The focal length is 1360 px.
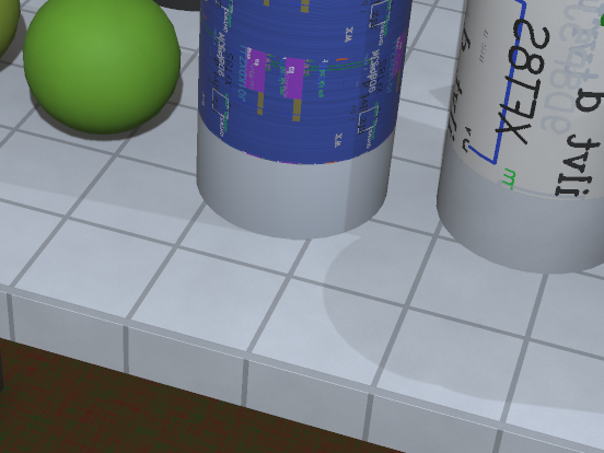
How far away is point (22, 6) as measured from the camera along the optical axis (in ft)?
2.412

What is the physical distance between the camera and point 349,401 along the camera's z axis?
530 mm

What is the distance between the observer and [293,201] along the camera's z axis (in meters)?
0.580

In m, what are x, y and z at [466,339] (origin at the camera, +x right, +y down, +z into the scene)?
(0.066, 0.046, 0.549)

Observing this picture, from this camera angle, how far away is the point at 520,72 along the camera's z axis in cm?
53.3

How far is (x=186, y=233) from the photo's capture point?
1.940 ft

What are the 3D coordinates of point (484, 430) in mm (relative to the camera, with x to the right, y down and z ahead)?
(69, 77, 516)

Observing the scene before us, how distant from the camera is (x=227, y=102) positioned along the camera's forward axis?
56.4cm

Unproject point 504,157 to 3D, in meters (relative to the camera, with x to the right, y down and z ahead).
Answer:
(0.083, -0.029, 0.558)

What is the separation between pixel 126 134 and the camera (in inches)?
25.49

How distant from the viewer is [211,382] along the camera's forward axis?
549 millimetres

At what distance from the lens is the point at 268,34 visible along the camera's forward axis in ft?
1.750
